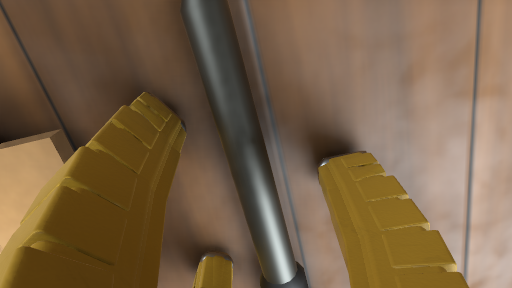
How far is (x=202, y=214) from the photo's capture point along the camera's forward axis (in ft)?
0.475

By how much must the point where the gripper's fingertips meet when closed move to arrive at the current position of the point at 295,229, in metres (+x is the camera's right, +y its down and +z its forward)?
(0.025, 0.018, 0.016)

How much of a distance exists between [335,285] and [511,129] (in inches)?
4.24

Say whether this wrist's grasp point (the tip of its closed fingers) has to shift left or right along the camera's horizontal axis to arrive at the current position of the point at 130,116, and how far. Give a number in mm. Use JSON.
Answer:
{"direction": "left", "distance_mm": 29}

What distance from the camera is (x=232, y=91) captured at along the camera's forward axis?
10.6 centimetres

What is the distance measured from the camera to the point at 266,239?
131 millimetres

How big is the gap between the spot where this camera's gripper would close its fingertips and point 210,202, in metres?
0.016

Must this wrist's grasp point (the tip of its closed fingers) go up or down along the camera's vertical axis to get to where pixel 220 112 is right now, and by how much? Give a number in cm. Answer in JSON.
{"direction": "up", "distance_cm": 3.3}

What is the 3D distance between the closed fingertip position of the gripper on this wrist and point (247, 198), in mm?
11

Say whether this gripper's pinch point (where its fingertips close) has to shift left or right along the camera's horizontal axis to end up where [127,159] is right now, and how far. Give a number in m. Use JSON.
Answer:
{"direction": "left", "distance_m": 0.024}

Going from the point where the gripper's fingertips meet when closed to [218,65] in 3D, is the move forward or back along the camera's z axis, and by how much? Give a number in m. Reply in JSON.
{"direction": "back", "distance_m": 0.032}

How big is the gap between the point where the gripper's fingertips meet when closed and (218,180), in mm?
12

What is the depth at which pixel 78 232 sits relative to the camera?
2.10 inches

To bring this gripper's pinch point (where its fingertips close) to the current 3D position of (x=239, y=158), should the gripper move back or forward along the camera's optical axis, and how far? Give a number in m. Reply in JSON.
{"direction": "back", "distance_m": 0.018}

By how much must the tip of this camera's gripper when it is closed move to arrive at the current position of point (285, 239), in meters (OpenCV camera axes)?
(0.019, 0.018, 0.001)

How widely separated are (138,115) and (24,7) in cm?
5.8

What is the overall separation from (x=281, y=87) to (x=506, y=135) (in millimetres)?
98

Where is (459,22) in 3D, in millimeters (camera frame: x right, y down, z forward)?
(73, -44, 115)

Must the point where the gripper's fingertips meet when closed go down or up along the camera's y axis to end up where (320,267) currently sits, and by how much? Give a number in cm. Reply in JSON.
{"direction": "down", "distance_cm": 4.0}

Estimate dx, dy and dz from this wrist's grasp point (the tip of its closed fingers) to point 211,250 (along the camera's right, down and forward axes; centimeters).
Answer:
(-1.4, 2.8, 1.7)
